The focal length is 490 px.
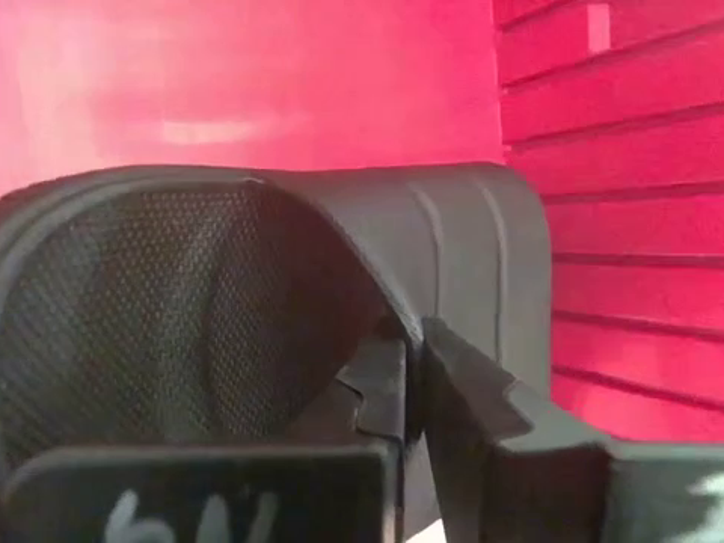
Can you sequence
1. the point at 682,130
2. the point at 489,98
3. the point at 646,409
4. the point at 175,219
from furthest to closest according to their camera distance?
the point at 489,98 → the point at 646,409 → the point at 682,130 → the point at 175,219

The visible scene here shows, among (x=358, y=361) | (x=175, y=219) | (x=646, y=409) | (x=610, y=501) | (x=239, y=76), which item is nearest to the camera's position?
(x=610, y=501)

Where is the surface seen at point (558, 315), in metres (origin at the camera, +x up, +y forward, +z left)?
(-0.026, 0.282, -0.113)

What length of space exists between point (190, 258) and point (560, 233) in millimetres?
219

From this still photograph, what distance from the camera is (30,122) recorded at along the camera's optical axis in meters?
0.153

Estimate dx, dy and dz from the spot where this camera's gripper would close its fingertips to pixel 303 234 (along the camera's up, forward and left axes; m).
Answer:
(0.028, 0.019, 0.025)

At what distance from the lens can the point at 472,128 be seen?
27.7cm

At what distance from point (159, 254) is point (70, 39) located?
3.83 inches

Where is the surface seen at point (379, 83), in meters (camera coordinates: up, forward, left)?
(0.091, 0.237, -0.008)

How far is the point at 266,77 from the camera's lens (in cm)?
20.2

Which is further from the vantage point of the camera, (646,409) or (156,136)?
(646,409)

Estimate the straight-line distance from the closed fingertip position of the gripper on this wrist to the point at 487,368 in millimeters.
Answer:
32

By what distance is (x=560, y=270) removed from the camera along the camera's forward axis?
0.913ft

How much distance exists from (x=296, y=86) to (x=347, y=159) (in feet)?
0.129

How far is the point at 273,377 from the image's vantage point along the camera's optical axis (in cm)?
13.3

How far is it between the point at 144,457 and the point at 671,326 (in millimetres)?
263

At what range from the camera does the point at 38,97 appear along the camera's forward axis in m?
0.154

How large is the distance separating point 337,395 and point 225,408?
6.7 centimetres

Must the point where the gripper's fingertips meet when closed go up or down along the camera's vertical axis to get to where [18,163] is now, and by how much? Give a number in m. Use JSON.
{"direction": "up", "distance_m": 0.053}

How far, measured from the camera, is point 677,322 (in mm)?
235

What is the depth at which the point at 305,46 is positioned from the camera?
21.3 cm

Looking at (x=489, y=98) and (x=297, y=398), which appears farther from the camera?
(x=489, y=98)

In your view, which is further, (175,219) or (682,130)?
(682,130)

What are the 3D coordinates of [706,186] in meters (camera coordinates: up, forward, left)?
(0.038, 0.217, -0.154)

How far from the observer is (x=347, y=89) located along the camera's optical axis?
0.227m

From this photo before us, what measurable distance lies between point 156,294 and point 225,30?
12.5cm

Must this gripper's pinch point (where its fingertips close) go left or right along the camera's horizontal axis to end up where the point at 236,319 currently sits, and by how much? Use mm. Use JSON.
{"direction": "left", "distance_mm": 43}
